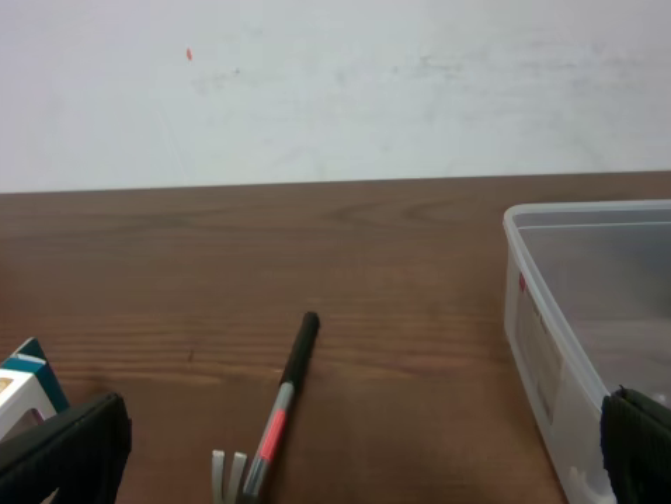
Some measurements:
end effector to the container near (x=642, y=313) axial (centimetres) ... 24
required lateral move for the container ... right
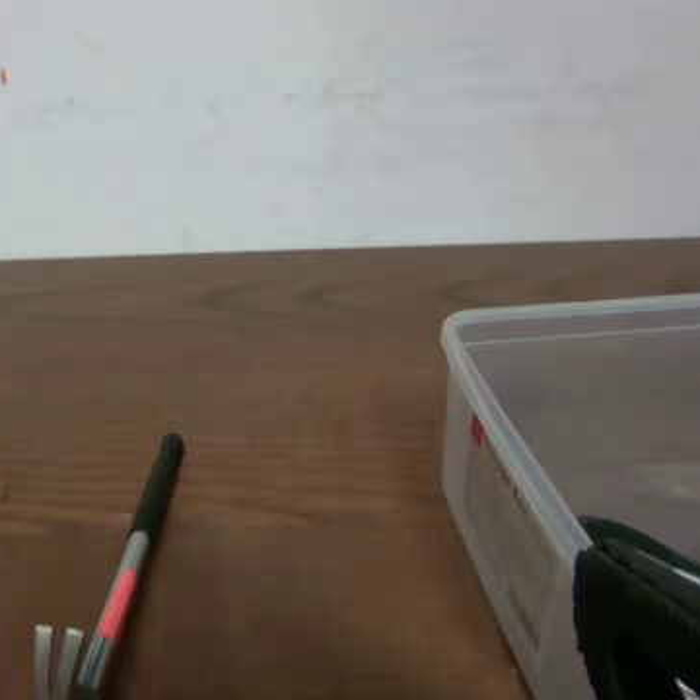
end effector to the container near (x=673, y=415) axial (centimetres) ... 24
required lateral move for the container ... right
